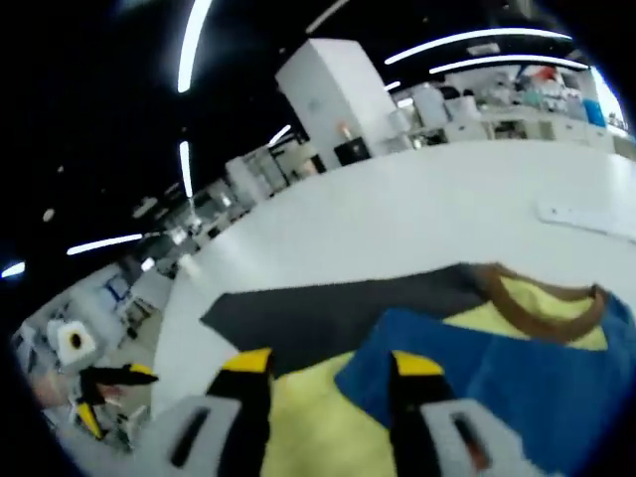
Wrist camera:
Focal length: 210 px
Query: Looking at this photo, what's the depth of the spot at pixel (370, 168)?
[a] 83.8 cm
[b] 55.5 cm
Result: [a] 83.8 cm
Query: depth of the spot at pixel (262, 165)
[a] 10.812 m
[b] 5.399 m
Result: [b] 5.399 m
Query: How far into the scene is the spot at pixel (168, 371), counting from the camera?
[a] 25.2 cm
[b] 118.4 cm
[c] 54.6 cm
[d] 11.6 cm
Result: [a] 25.2 cm
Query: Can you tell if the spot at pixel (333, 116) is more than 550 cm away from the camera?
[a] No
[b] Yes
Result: [a] No
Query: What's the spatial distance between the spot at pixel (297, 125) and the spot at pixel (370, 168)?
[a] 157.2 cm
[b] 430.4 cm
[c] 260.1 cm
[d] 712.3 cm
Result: [c] 260.1 cm
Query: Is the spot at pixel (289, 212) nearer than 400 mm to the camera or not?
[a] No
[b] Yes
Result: [a] No
